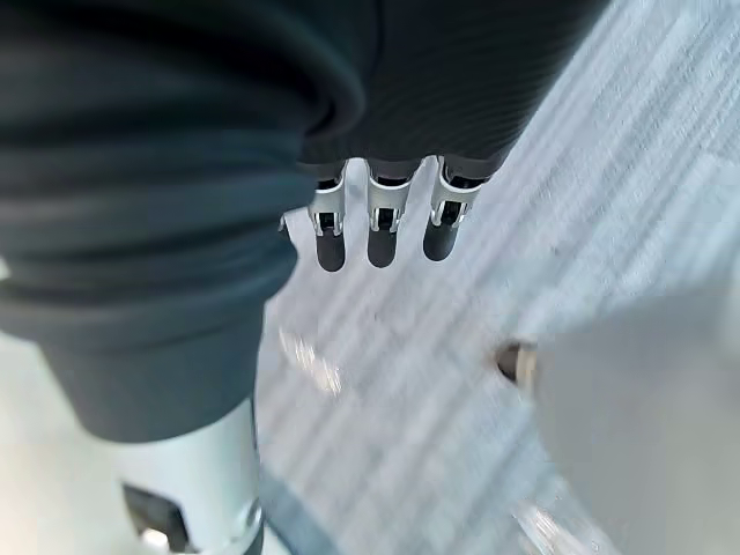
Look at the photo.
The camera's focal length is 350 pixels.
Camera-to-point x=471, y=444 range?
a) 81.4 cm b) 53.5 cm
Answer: b)
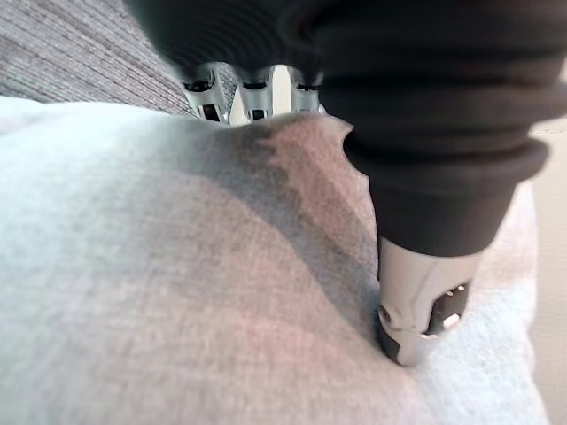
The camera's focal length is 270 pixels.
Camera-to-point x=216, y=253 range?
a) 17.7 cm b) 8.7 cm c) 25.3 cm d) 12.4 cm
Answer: b)
